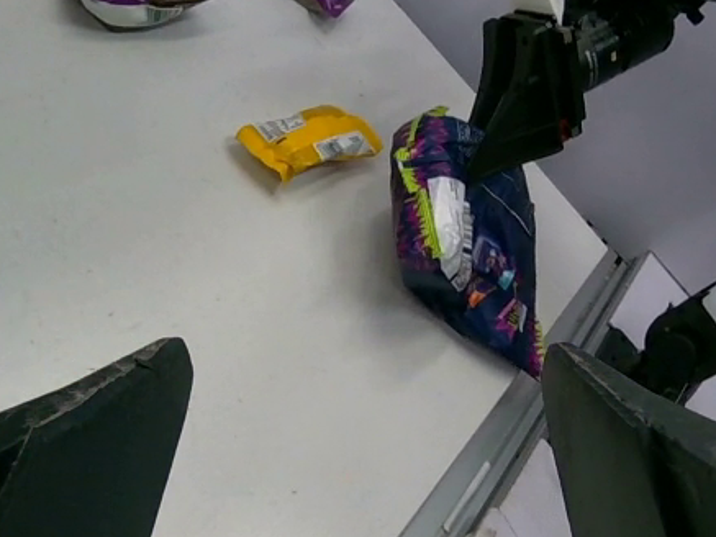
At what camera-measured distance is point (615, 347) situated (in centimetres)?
65.1

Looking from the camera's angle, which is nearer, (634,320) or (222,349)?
(222,349)

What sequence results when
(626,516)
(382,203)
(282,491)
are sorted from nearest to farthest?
(626,516) < (282,491) < (382,203)

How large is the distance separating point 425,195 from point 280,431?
19.2 centimetres

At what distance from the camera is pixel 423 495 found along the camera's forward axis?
1.453 feet

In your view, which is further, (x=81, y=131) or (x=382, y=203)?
(x=382, y=203)

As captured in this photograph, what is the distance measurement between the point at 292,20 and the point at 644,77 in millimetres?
407

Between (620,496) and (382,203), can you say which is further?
(382,203)

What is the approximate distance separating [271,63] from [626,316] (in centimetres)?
46.4

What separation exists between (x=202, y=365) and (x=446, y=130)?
0.250 m

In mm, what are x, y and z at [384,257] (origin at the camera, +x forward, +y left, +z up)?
(546, -23, 9)

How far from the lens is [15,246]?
38.1cm

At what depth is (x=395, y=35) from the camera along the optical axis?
757 millimetres

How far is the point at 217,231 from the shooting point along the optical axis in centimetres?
46.5

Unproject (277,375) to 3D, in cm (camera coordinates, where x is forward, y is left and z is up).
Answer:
(43.1, 5.3, -7.2)

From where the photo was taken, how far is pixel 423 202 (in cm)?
46.3

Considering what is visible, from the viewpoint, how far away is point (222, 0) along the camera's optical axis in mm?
608

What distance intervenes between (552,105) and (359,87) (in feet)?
0.768

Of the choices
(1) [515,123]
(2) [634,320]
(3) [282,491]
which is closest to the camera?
(3) [282,491]

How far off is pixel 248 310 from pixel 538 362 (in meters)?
0.263

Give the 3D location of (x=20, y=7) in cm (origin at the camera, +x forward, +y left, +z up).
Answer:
(47.5, 24.3, 18.9)

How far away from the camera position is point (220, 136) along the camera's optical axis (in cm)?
51.6

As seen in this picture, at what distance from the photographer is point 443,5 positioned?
82.3 cm
